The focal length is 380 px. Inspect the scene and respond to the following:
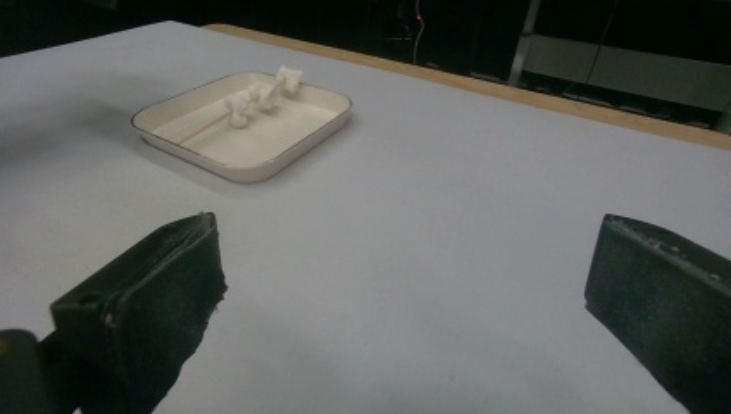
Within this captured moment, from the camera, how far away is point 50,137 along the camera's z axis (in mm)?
319

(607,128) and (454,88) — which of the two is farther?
(454,88)

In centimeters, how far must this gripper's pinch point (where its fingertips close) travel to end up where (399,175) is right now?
18.2

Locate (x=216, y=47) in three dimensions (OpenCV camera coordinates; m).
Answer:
(-0.204, -0.222, 0.514)

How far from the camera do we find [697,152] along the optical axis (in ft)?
1.077

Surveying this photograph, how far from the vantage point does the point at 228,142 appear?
0.318 meters

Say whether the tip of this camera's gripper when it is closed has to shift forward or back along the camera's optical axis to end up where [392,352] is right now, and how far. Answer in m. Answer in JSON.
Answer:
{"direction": "forward", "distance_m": 0.065}

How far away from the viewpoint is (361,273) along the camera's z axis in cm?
21.4

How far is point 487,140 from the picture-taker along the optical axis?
33.5 centimetres

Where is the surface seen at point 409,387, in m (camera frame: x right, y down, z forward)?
(0.020, 0.079, 0.165)

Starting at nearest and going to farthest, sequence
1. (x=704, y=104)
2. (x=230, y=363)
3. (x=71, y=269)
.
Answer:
(x=230, y=363) < (x=71, y=269) < (x=704, y=104)

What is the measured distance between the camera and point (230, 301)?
19.7 cm

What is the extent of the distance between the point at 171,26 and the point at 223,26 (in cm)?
10.3

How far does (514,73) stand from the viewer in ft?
5.270

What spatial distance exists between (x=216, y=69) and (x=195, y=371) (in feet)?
1.266

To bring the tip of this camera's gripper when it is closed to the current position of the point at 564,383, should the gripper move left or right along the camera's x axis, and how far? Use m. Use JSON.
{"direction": "right", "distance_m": 0.081}

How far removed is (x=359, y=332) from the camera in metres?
0.185

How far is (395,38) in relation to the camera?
1758 millimetres

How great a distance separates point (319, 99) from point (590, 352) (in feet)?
0.988

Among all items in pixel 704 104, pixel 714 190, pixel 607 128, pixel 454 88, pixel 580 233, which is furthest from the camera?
pixel 704 104

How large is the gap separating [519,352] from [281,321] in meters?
0.117

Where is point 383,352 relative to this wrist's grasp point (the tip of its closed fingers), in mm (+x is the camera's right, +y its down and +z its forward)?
(0, 60, 64)

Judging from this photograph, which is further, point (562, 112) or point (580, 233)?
point (562, 112)

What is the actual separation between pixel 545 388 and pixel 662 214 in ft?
0.581

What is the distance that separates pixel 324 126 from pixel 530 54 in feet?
5.118

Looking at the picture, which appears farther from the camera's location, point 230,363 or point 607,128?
point 607,128

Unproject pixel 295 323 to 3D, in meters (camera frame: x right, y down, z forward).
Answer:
(-0.034, 0.058, 0.188)
